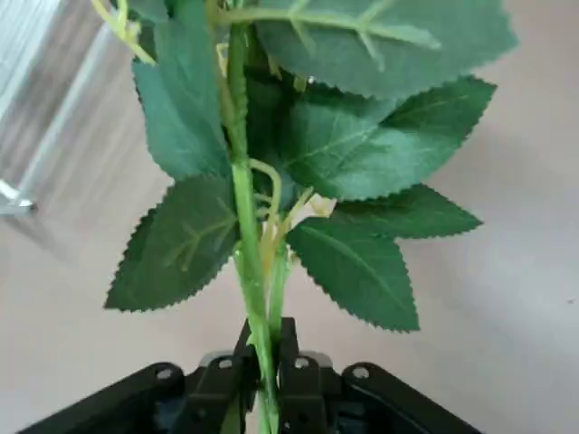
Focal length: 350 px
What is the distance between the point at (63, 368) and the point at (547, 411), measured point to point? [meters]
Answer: 0.580 m
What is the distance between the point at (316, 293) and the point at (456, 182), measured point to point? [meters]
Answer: 0.196 m
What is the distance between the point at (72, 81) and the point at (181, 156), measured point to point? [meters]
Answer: 0.462 m
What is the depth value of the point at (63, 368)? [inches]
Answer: 18.3 in
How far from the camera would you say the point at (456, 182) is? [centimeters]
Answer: 37.5 cm
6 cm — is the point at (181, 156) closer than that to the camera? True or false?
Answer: False
